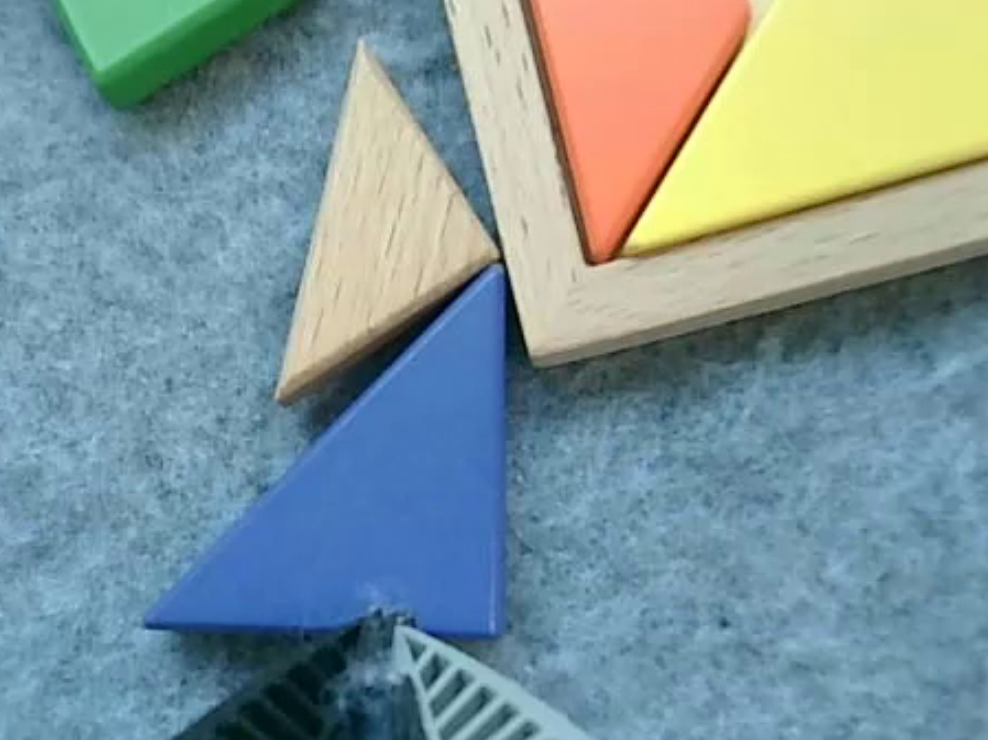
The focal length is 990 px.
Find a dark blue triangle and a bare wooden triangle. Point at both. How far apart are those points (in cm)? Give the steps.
Dark blue triangle: pixel (379, 505), depth ~ 12.2 cm
Bare wooden triangle: pixel (379, 230), depth ~ 12.5 cm
Offset in the image plane ~ 3.5 cm
Depth offset = 12.5 - 12.2 = 0.3 cm
Distance = sqrt(offset in the image plane**2 + depth offset**2) = sqrt(3.5**2 + 0.3**2) = 3.5 cm
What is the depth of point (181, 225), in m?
0.138
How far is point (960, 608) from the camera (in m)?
0.120
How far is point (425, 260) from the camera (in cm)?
12.4
